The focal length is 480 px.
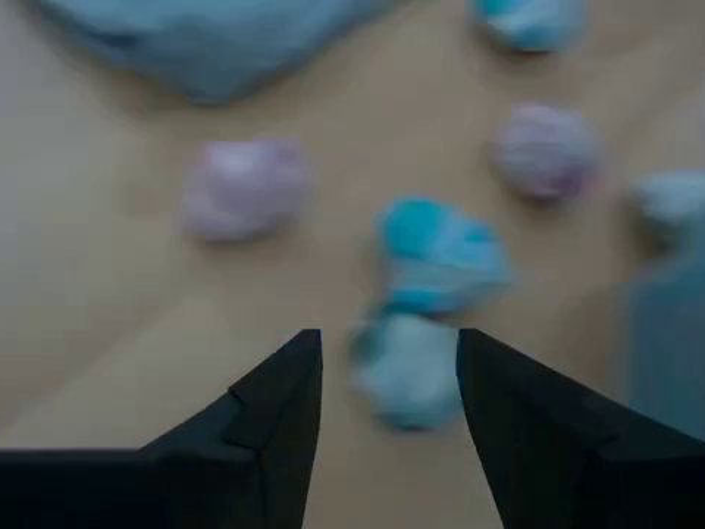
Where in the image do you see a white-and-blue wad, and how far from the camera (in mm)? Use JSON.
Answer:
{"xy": [409, 368], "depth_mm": 184}

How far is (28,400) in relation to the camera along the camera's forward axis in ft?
0.62

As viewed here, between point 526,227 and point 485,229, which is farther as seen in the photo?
point 526,227

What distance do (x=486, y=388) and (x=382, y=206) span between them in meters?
0.16

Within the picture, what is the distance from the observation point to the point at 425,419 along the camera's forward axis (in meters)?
0.18

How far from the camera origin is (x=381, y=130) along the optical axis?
0.26 metres

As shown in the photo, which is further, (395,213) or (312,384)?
(395,213)

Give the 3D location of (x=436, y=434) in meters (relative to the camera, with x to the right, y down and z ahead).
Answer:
(0.036, 0.073, 0.204)

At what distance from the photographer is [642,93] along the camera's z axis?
0.29 metres

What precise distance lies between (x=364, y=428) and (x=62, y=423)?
12.3 cm

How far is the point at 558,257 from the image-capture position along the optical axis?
24.1cm

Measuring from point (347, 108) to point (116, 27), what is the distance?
11.7cm

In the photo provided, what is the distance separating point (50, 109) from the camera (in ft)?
0.78

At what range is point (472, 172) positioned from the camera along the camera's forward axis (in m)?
0.25

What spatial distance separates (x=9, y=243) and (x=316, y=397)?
0.19 m

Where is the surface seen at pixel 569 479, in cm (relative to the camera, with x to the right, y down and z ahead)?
(2.9, 2.9, 6.3)

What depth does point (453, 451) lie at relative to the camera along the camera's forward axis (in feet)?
0.67

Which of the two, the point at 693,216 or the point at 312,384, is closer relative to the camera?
the point at 312,384
